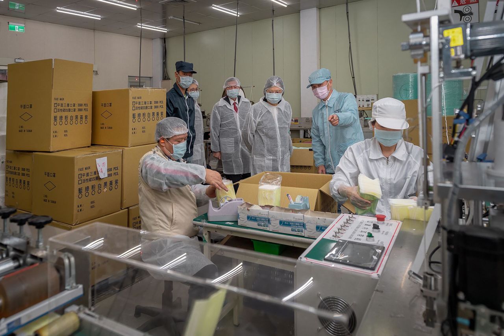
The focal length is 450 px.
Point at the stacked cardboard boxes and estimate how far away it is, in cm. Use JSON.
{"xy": [128, 133], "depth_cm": 308.6}
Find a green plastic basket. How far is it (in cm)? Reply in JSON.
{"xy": [268, 247], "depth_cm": 236.1}
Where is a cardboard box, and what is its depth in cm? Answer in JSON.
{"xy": [293, 188], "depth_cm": 257.7}
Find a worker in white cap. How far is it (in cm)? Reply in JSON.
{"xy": [380, 160], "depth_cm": 258.1}
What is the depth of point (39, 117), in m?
2.952
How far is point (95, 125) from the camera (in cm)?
327.2
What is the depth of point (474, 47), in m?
1.226
